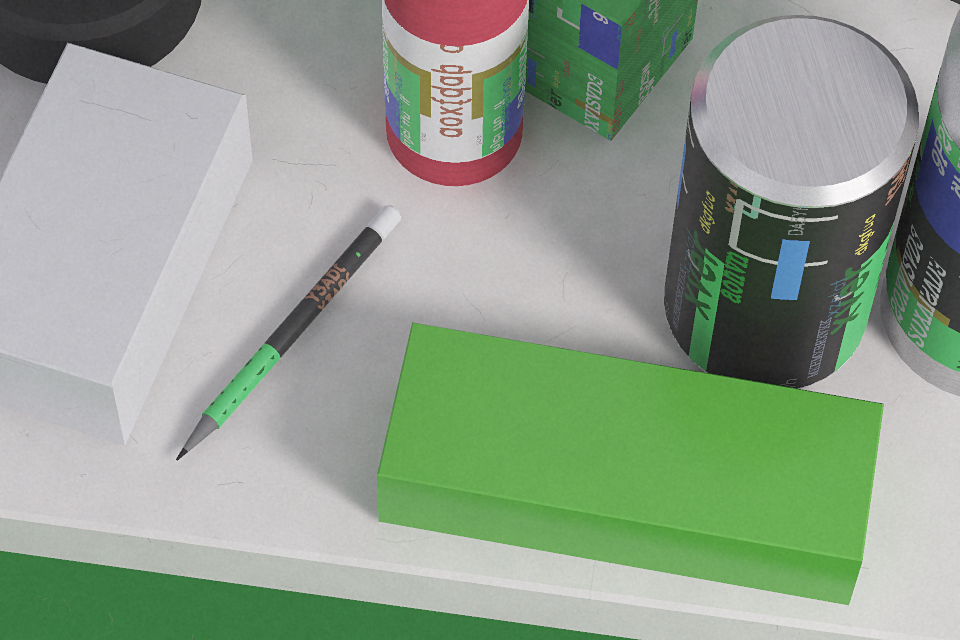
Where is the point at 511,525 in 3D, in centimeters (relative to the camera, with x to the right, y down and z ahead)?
(1.0, 6.3, 88.4)

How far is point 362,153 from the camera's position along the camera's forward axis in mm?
967

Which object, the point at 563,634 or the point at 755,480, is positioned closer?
the point at 755,480

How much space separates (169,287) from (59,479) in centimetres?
6.9

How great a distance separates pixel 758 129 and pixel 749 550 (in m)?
0.13

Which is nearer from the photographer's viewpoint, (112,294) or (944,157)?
(944,157)

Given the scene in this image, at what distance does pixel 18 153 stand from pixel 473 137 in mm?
145

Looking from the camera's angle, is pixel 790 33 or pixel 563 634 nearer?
pixel 790 33

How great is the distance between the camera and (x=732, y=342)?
898 millimetres

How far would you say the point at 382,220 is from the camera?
3.102 ft

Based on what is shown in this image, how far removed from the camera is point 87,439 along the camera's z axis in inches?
35.96

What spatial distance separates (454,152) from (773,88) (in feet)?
0.47

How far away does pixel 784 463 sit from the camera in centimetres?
87.5

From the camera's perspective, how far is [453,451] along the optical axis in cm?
87.5

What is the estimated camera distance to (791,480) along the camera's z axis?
872mm

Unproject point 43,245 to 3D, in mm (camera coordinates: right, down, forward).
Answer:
(-136, -23, 900)

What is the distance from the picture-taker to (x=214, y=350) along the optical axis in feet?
3.05
